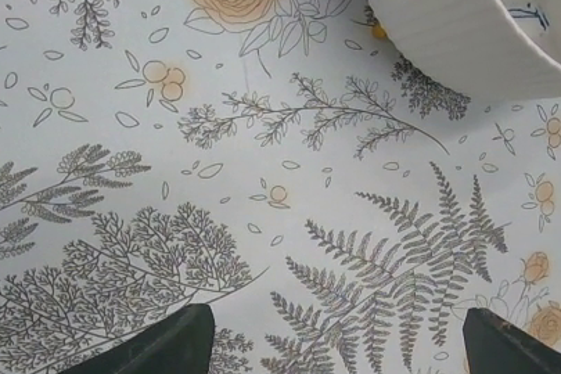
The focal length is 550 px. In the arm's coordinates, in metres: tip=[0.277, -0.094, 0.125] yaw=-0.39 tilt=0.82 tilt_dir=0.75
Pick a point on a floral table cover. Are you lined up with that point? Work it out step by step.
Floral table cover: pixel (169, 112)
Where the gripper would land, going straight down: (243, 259)
Gap right in the picture ≈ -0.029 m
Gap up in the picture ≈ 0.064 m
Picture right, in the arm's axes = (cos(yaw), sin(yaw)) = (cos(-0.39), sin(-0.39)) = (0.925, -0.380)
Picture up, in the arm's axes = (-sin(yaw), cos(yaw)) = (0.380, 0.925)
Move = gap right × picture right + gap up × picture up = -0.029 × (0.925, -0.380) + 0.064 × (0.380, 0.925) = (-0.003, 0.070) m
Goal = tip + move = (0.277, -0.094) + (-0.003, 0.070) = (0.274, -0.024) m
Length of the move = √((-0.003)² + 0.070²) = 0.070 m
Lined up (within 0.02 m)? 0.070 ≥ 0.02, so no
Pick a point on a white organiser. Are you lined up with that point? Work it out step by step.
White organiser: pixel (456, 11)
Where the gripper would land, going straight down: (243, 259)
Gap right in the picture ≈ 0.056 m
Gap up in the picture ≈ 0.093 m
Picture right, in the arm's axes = (cos(yaw), sin(yaw)) = (cos(-0.39), sin(-0.39)) = (0.925, -0.380)
Picture up, in the arm's axes = (-sin(yaw), cos(yaw)) = (0.380, 0.925)
Move = gap right × picture right + gap up × picture up = 0.056 × (0.925, -0.380) + 0.093 × (0.380, 0.925) = (0.087, 0.065) m
Goal = tip + move = (0.277, -0.094) + (0.087, 0.065) = (0.364, -0.029) m
Length of the move = √(0.087² + 0.065²) = 0.109 m
Lined up (within 0.02 m)? 0.109 ≥ 0.02, so no
